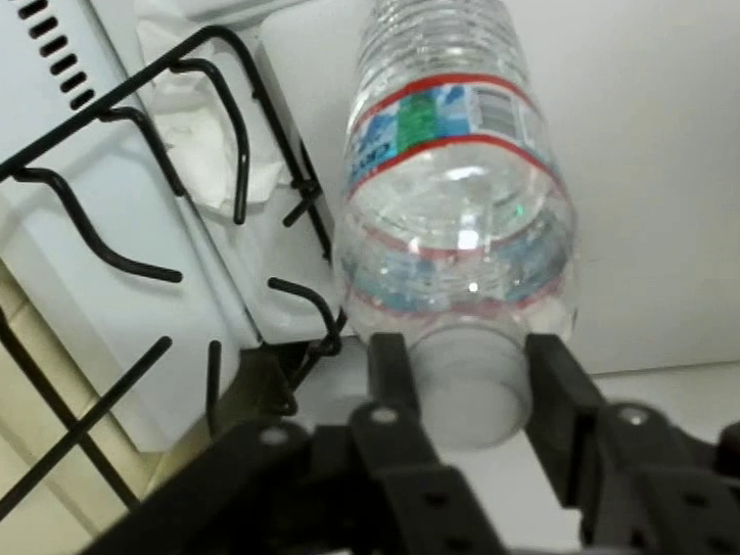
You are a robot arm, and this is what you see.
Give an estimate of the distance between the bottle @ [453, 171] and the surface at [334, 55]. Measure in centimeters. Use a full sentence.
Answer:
The Euclidean distance from the bottle @ [453, 171] to the surface at [334, 55] measures 26.2 cm.
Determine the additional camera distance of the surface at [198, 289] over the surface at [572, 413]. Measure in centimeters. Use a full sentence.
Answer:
Compared with the surface at [572, 413], the surface at [198, 289] is farther from the lens by 39.6 cm.
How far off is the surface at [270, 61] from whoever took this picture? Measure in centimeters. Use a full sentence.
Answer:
The range from the camera to the surface at [270, 61] is 43.5 cm.
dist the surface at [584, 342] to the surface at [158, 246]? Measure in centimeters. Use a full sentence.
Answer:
The surface at [584, 342] and the surface at [158, 246] sit about 29.3 cm from each other.
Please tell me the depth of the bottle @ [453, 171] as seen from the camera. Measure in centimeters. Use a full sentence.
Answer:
The bottle @ [453, 171] has a depth from the camera of 18.5 cm.
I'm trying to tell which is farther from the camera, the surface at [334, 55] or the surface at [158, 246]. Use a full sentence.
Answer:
Between the surface at [334, 55] and the surface at [158, 246], the one lying at greater depth is the surface at [158, 246].
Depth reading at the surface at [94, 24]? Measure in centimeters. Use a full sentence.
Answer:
From the lens, the surface at [94, 24] is about 45.1 cm away.
